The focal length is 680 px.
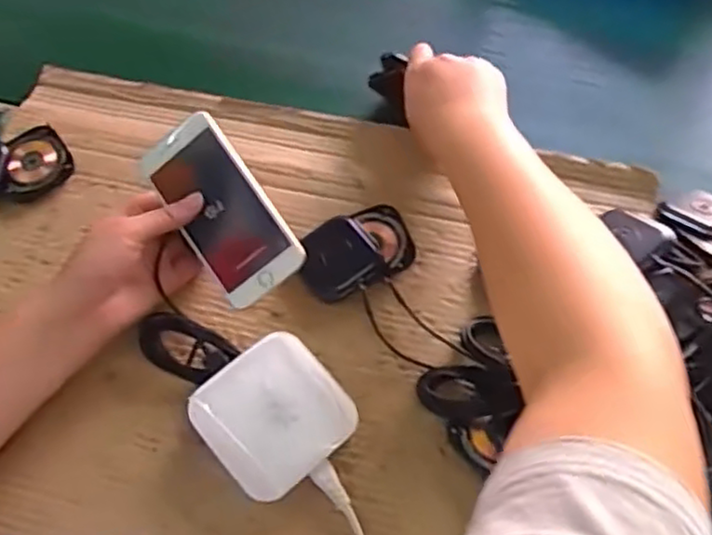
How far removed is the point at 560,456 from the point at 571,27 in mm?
532

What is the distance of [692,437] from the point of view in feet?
0.94

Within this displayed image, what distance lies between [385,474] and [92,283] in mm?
232

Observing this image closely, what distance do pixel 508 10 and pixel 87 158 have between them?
1.400 ft

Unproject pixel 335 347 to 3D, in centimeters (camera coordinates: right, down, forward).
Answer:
(-1.5, 5.9, 50.2)

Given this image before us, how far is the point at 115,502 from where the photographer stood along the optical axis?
45.4cm

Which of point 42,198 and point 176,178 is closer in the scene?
point 176,178

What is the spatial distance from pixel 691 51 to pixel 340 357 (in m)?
0.46

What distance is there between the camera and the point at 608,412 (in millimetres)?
291

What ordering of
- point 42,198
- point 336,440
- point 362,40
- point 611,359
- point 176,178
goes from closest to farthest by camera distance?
point 611,359 < point 336,440 < point 176,178 < point 42,198 < point 362,40

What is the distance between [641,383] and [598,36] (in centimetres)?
48.7

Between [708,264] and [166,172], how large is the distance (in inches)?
15.73

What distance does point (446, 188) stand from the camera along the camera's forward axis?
0.56 meters

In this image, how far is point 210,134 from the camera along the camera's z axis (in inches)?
19.30

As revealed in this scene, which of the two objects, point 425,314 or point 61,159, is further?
point 61,159

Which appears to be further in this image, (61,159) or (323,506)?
(61,159)

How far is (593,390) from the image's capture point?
29.7 centimetres

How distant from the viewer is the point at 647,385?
289 millimetres

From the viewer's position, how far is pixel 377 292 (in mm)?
511

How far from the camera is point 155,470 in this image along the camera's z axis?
46.5 centimetres

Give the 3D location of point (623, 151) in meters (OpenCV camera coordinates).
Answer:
(0.237, -0.103, 0.606)

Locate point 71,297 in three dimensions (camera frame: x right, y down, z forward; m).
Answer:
(-0.187, 0.020, 0.447)

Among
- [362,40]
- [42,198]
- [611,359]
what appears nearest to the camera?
[611,359]
